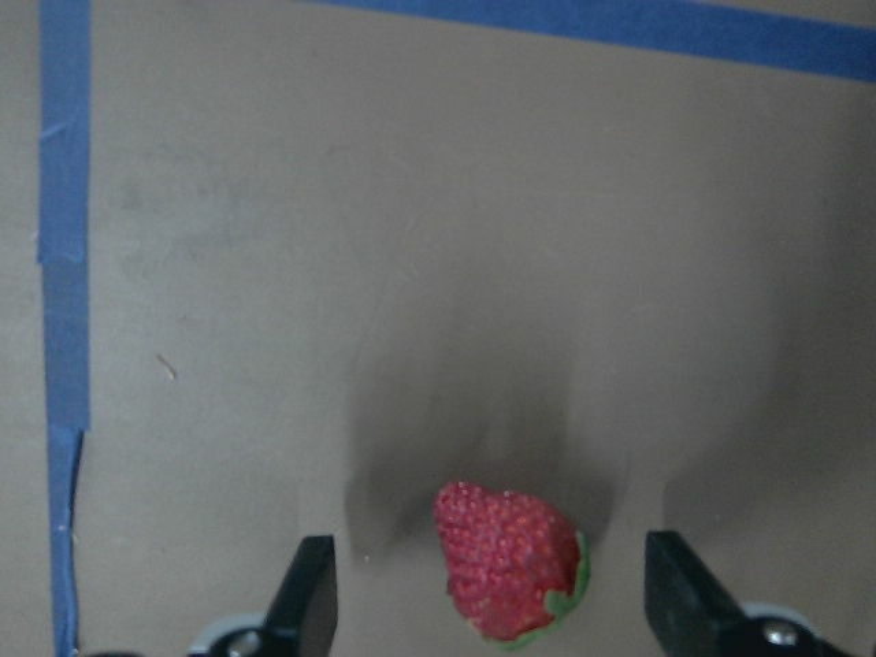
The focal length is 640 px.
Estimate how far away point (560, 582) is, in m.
0.130
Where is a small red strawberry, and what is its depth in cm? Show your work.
Location: (515, 555)
Opposite edges: (440, 492), (562, 614)
Apparent size = sqrt((562 - 440)^2 + (614 - 492)^2) = 173 px
Actual size: about 3.8 cm
Distance from the camera = focal length * actual size / apparent size = 640 * 3.8 / 173 = 14.1 cm
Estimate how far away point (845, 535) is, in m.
0.160
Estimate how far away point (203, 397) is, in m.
0.148
